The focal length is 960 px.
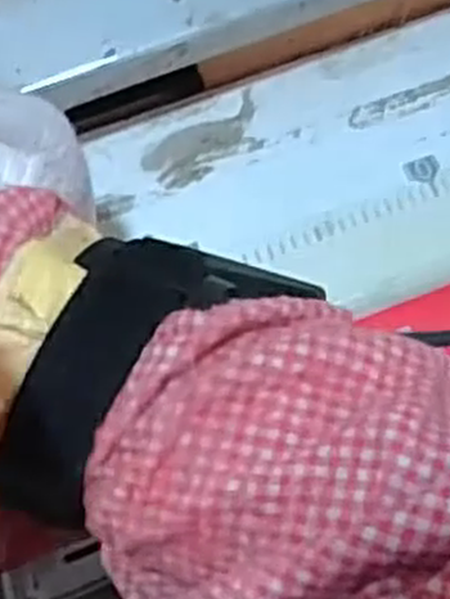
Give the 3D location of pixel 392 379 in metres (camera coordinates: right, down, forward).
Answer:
(0.038, 0.018, 0.217)

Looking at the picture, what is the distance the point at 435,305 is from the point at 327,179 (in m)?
0.068

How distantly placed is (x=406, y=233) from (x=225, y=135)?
0.280 feet

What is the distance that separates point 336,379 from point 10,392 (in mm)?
72

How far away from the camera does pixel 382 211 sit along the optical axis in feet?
1.242

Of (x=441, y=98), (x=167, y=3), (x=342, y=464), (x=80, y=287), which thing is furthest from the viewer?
(x=441, y=98)

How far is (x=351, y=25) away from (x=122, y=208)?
12.8 cm

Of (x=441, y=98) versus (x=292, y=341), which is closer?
(x=292, y=341)

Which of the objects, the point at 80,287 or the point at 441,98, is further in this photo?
the point at 441,98

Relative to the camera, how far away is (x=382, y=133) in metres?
0.391

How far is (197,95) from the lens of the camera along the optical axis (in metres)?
0.407

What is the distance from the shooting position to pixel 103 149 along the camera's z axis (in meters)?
0.395

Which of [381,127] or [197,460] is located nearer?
[197,460]

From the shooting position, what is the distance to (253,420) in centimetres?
21.1

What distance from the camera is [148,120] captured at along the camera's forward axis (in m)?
0.401

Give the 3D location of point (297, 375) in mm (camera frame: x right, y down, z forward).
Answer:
(16, 16, 213)

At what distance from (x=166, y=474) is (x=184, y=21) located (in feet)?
0.658

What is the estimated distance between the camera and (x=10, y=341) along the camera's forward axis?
0.721 feet

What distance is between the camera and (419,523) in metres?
0.186

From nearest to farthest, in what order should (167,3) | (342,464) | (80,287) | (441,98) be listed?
(342,464), (80,287), (167,3), (441,98)

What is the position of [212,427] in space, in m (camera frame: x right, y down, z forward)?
(-0.002, 0.027, 0.211)

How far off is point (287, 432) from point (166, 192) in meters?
0.197

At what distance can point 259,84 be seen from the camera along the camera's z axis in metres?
0.404
